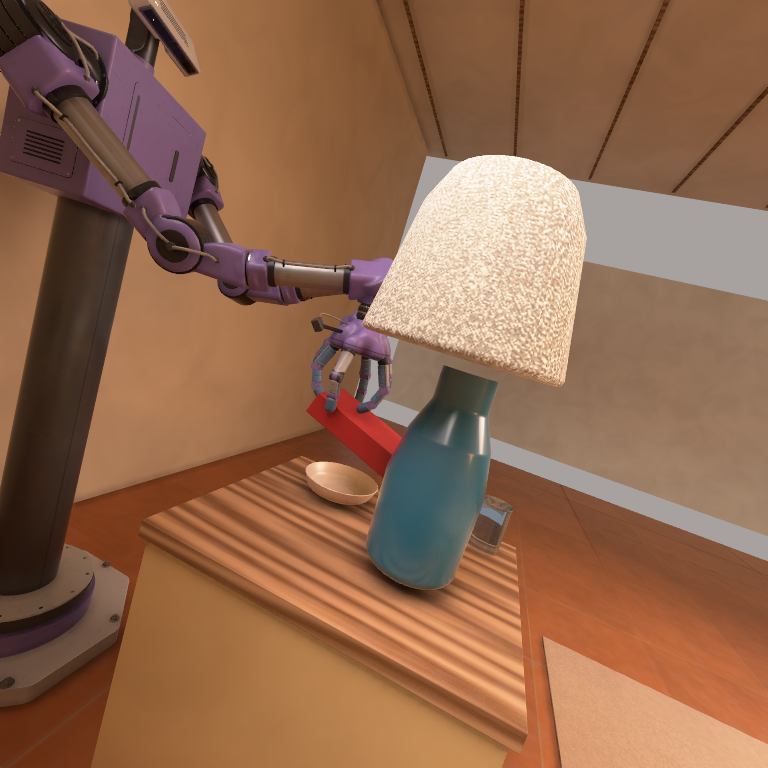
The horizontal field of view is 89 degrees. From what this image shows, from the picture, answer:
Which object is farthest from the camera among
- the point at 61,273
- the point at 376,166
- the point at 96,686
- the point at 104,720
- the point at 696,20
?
the point at 376,166

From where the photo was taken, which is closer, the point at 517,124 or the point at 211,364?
the point at 211,364

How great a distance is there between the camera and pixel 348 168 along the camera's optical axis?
272.5 centimetres

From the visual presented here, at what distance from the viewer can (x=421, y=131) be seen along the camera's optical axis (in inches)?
145.71

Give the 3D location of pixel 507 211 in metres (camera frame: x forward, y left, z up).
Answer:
(0.496, -0.158, 0.221)

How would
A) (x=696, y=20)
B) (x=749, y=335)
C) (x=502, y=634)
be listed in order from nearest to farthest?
(x=502, y=634) < (x=696, y=20) < (x=749, y=335)

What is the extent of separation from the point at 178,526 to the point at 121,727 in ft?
1.222

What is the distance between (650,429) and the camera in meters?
5.612

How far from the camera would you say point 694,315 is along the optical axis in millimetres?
5424

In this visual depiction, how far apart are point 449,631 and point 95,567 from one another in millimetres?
1247

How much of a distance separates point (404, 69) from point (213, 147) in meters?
2.058

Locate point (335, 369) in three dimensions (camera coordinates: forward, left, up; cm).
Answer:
(75.2, 9.4, 2.8)

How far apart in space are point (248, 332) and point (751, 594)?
4.089 metres

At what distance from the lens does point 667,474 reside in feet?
18.248

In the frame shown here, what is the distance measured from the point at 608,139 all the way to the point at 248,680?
3.872 m

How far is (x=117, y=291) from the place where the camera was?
96.1 centimetres

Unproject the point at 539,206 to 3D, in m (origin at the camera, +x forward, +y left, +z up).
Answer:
(0.497, -0.200, 0.228)

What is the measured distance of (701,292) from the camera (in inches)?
212.36

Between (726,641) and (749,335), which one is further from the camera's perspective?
(749,335)

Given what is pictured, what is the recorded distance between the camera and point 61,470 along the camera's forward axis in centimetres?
96.4

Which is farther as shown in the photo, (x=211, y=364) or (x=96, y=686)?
(x=211, y=364)

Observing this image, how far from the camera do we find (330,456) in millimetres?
3094

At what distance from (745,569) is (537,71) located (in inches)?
175.25
